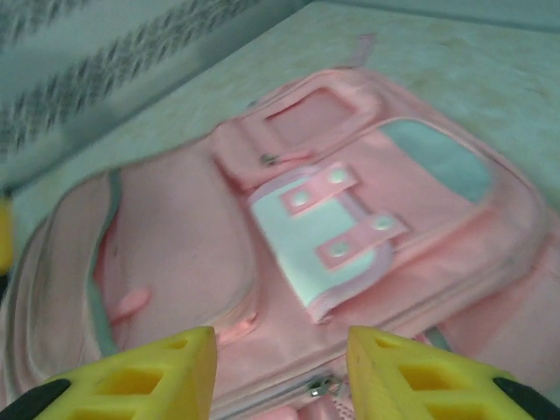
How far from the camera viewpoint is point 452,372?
0.07 meters

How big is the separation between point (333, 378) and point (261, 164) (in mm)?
183

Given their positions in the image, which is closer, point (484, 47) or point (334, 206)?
point (334, 206)

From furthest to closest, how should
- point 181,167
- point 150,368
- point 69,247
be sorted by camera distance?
point 181,167 > point 69,247 > point 150,368

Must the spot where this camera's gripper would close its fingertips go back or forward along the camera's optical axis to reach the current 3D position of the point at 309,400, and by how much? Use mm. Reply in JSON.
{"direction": "forward", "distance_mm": 90}

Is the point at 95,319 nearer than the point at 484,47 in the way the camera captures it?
Yes

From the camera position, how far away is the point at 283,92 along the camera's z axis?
37.5 centimetres

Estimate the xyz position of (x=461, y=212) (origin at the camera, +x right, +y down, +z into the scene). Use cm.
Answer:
(11.6, 0.1, 22.0)

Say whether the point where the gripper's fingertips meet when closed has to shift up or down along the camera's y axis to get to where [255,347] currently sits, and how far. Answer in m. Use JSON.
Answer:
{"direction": "down", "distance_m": 0.044}

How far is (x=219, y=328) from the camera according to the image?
19.6 cm

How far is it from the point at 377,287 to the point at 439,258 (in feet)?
0.14

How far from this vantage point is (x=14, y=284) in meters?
0.24

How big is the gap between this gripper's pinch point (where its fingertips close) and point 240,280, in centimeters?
12.0

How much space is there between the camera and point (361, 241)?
0.22m

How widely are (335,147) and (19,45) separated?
1.811ft

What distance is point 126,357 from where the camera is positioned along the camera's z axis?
0.07 m

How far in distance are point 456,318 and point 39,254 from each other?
0.985 feet

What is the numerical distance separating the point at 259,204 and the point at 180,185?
0.08 metres

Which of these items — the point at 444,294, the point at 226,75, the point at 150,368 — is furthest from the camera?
the point at 226,75

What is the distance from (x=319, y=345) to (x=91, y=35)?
63.9 cm

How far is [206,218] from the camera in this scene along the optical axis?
0.846ft

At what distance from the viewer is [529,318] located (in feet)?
0.69

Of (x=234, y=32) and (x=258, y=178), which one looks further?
(x=234, y=32)

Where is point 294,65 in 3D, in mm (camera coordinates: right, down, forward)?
(21, -242, 571)

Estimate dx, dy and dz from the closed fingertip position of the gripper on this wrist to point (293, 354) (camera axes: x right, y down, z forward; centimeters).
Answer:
(0.6, 4.6, 9.7)

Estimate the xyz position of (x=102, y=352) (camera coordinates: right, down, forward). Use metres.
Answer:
(-0.100, 0.079, 0.189)

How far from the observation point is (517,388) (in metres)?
0.06
